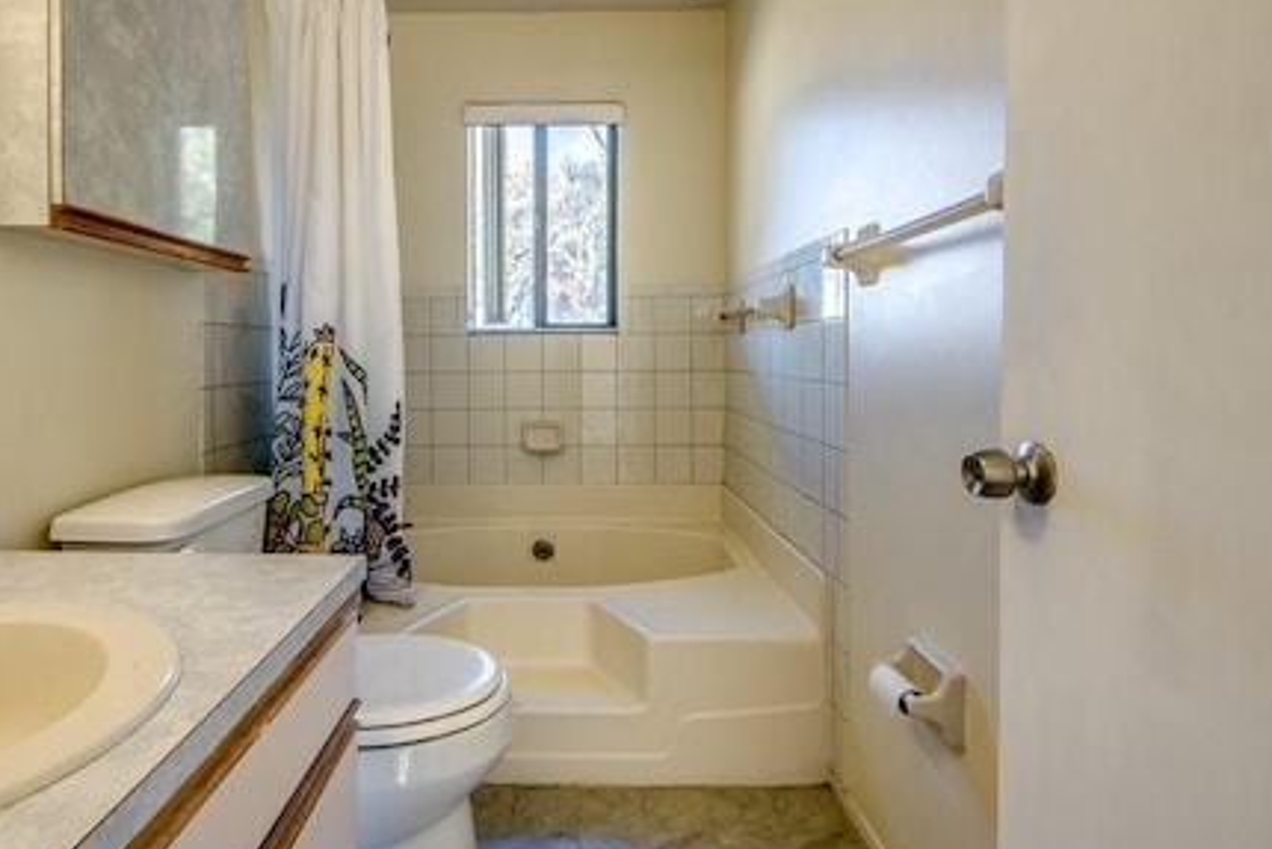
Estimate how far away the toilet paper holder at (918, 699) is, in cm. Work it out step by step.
Edge pixels: (868, 674), (965, 737)
Real span ~ 18.6 cm
Span in the image = sqrt((965 - 868)**2 + (737 - 674)**2) = 116 px
Focal length ~ 760 px
Distance from the camera = focal length * real span / span in the image = 760 * 18.6 / 116 = 121.9 cm
